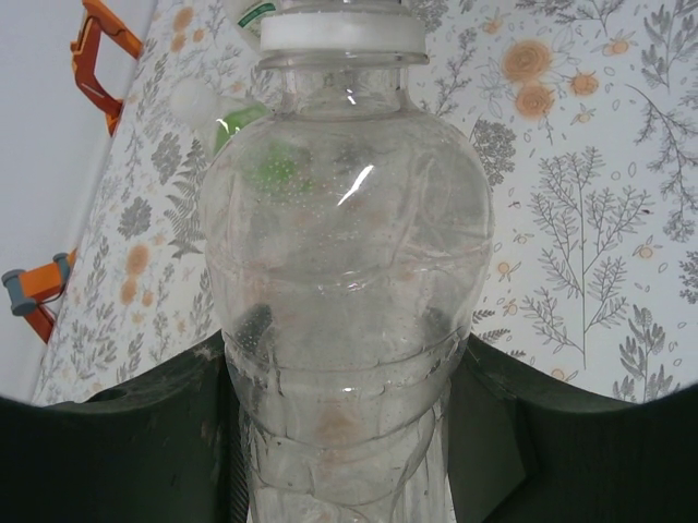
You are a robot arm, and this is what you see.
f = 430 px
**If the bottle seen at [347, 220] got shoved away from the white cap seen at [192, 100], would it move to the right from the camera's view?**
yes

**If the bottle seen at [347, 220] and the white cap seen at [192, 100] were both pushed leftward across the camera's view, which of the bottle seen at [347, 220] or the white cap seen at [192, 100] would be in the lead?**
the white cap

